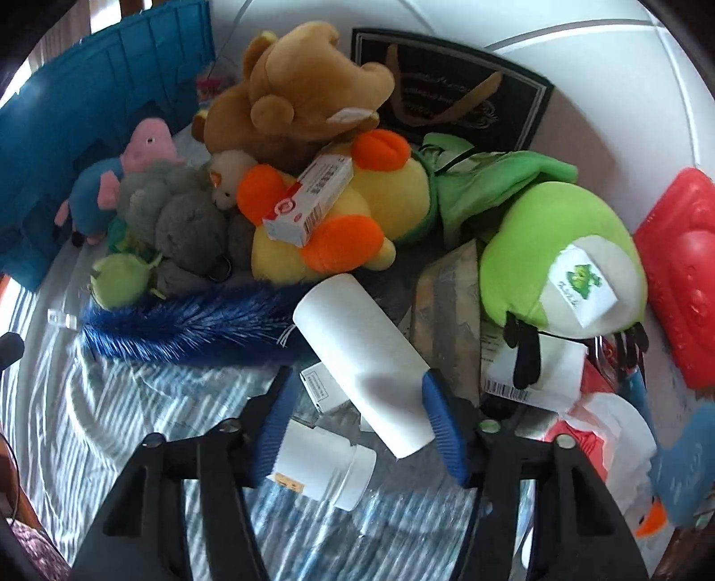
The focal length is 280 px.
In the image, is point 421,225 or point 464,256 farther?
point 421,225

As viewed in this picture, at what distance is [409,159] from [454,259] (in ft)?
0.303

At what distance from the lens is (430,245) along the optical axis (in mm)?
264

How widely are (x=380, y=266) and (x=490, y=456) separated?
137 millimetres

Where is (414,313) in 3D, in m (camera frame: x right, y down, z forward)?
(0.038, 0.007, 0.179)

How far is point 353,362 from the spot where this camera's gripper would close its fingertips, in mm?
12

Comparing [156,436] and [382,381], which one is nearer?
[156,436]

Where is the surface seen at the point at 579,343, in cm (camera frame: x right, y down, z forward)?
(13.9, 2.6, 12.9)

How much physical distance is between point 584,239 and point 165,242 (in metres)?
0.297

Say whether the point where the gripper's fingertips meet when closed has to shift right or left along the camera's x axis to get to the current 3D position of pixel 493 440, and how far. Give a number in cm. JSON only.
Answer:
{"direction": "right", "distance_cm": 4.0}

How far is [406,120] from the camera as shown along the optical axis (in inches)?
13.05

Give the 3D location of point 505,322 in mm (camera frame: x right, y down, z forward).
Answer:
(87, 11, 145)

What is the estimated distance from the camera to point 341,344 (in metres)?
0.142

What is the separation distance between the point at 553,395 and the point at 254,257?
8.73 inches

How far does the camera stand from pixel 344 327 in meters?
0.142

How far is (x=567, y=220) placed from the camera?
11.4cm

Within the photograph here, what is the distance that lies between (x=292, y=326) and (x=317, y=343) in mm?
33

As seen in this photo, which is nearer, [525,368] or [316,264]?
[525,368]

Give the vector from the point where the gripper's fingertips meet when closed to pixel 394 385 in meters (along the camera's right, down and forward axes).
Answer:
(0.017, 0.004, 0.000)

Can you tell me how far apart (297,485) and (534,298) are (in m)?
0.168

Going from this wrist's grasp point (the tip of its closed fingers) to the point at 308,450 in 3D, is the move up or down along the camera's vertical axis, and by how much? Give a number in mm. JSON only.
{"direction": "down", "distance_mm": 45}

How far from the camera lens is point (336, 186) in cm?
16.2

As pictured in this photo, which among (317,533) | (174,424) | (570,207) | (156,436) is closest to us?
(156,436)

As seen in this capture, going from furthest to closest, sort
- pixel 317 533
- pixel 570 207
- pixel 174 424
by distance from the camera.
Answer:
pixel 174 424 → pixel 317 533 → pixel 570 207

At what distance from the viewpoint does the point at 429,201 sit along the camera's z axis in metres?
0.208

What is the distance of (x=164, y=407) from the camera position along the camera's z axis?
0.568ft

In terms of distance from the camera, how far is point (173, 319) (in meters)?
0.180
